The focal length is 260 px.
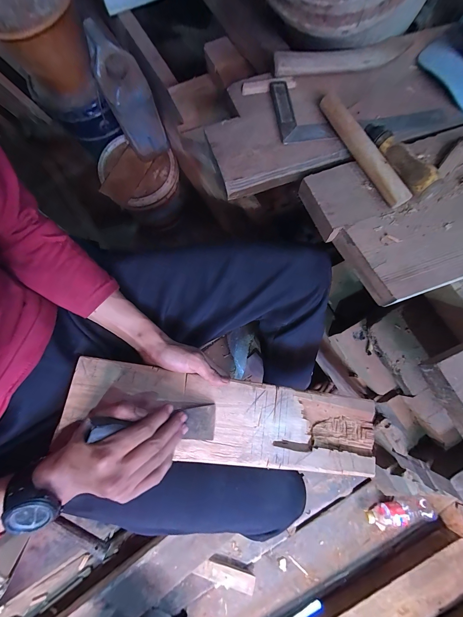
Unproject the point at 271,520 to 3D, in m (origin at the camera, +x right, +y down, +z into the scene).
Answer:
(0.060, 0.319, 0.389)

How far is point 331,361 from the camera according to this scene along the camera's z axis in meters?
0.562

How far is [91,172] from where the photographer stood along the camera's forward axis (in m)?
1.157

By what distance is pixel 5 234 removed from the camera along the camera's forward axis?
324mm

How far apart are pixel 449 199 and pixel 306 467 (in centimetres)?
42.9

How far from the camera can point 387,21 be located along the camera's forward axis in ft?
1.137

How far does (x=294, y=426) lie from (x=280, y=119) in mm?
470

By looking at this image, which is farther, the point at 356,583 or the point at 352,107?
the point at 356,583

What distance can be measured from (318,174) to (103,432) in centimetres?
42.7

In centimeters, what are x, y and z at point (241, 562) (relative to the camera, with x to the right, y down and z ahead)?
(3.1, 80.5, 82.1)

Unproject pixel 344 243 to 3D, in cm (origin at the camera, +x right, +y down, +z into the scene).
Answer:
(15.8, -9.1, 36.0)

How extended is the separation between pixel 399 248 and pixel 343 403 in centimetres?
25.6

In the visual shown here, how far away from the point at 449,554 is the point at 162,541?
0.825 m

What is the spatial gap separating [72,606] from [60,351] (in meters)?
0.976

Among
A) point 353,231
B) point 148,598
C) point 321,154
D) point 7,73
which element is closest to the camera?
point 353,231

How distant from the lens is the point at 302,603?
790 mm

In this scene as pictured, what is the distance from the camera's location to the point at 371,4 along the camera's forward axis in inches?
12.74

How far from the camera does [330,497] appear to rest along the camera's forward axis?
33.35 inches

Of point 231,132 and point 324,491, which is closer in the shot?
point 231,132

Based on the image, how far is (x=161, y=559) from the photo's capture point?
0.766m

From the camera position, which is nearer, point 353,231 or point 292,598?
point 353,231

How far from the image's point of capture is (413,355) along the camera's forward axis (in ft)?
1.348

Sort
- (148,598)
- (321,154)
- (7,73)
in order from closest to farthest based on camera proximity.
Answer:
(321,154) → (148,598) → (7,73)
